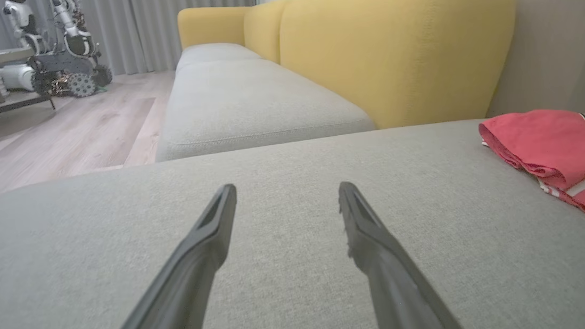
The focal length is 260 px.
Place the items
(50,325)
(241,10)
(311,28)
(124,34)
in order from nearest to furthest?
(50,325), (311,28), (241,10), (124,34)

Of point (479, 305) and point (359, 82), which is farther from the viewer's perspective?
point (359, 82)

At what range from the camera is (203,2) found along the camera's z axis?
120.35 inches

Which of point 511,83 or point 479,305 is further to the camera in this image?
point 511,83

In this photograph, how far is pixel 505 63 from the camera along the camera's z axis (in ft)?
2.294

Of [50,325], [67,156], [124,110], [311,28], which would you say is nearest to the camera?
[50,325]

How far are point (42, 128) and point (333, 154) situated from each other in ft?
6.594

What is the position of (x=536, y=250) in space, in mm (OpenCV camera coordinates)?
(226, 80, 236)

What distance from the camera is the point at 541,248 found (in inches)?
9.38

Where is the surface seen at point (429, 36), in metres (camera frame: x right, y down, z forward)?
(0.309, -0.290, 0.592)

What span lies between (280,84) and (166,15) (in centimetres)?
295.4

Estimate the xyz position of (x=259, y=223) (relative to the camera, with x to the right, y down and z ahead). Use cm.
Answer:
(-3.4, 6.1, 26.5)

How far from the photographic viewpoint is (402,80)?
65.8cm

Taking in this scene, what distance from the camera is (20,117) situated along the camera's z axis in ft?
5.713

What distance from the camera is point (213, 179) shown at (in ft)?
1.135

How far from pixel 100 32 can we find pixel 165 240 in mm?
3666

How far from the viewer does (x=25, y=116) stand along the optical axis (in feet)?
5.784

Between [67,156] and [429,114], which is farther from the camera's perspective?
[67,156]

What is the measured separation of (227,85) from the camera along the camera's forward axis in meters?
0.853

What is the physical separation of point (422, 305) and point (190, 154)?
564mm

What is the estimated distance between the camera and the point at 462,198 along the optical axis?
300 mm

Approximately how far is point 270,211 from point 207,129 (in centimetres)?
37.9

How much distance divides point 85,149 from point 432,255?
1.589 m
